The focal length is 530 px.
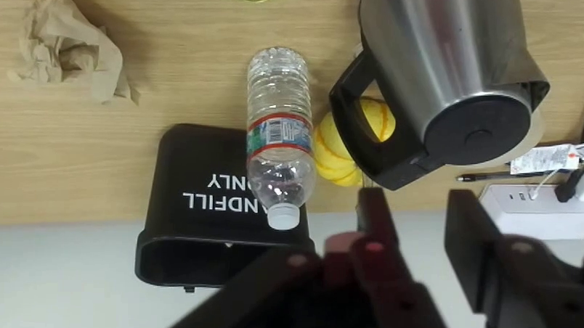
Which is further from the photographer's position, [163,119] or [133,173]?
[133,173]

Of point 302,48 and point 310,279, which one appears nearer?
point 310,279

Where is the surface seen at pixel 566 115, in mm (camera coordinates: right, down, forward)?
(361, -65, 681)

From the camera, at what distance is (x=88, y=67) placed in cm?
53.7

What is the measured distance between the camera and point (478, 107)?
0.371 m

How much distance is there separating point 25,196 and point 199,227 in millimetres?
373

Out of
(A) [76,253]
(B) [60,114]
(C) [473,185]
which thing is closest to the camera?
(B) [60,114]

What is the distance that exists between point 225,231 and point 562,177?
52.3 cm

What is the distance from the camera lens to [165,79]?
24.05 inches

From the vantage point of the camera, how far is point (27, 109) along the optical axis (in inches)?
25.40

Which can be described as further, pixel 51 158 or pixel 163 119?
pixel 51 158

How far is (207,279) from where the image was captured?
2.196ft

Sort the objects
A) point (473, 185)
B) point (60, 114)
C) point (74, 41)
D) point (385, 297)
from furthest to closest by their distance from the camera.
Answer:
point (473, 185), point (60, 114), point (74, 41), point (385, 297)

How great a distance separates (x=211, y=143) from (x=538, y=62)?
396mm

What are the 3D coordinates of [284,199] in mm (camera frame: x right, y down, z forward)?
(-7, 33, 484)

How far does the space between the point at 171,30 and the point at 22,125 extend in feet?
0.832

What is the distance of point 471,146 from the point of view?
1.313 ft

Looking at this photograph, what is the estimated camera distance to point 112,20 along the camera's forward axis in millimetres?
538

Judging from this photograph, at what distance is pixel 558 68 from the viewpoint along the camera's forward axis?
61.0 cm

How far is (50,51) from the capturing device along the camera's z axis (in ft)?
1.658

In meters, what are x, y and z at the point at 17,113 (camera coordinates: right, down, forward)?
(-0.323, -0.060, 0.649)

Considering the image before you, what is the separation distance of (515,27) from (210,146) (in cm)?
37.2

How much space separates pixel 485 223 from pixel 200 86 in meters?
0.517
